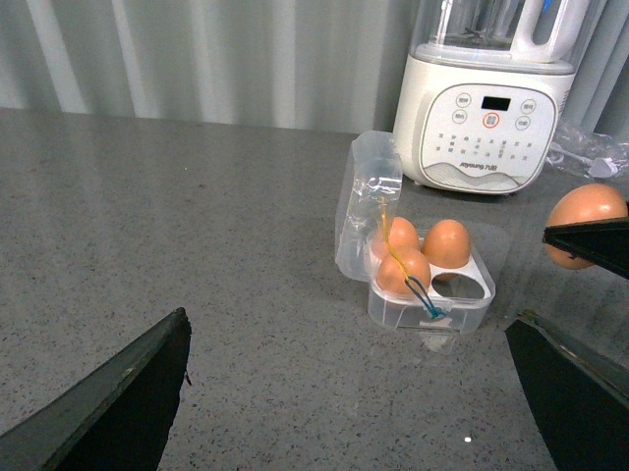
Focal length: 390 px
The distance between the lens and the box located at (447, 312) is 30.2 cm.
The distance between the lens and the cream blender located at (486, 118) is 46.9 cm.
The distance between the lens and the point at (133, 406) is 7.3 cm.
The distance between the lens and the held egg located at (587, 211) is 23.9 cm.
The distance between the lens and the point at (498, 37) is 53.8 cm.
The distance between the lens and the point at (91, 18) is 68.4 cm.
